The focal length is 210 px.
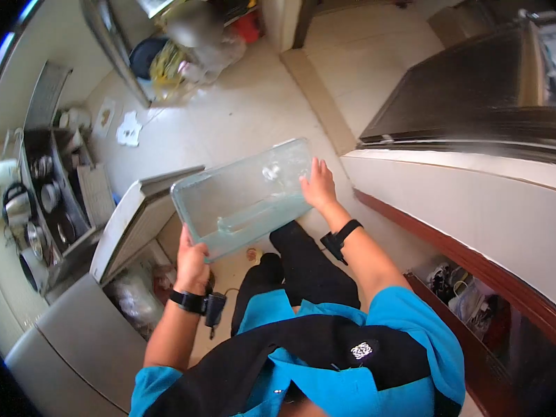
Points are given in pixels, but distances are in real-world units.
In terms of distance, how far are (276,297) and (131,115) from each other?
1.398m

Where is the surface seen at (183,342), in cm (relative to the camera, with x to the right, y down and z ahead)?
(-19.2, 26.5, 33.3)

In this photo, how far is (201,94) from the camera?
1.031m

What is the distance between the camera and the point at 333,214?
0.454 meters

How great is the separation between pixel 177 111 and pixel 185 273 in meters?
1.043

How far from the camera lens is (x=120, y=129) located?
1.102m

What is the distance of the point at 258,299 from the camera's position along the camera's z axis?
518 mm

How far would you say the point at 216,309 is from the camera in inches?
14.57

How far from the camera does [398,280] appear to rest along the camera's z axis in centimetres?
32.3

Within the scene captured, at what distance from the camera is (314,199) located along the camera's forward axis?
0.488 metres

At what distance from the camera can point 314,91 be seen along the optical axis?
1.055m

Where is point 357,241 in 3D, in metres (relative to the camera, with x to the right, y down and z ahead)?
(0.156, 0.067, 0.400)

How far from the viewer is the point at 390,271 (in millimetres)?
334

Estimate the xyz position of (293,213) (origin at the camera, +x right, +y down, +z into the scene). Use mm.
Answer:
(39, 12, 542)
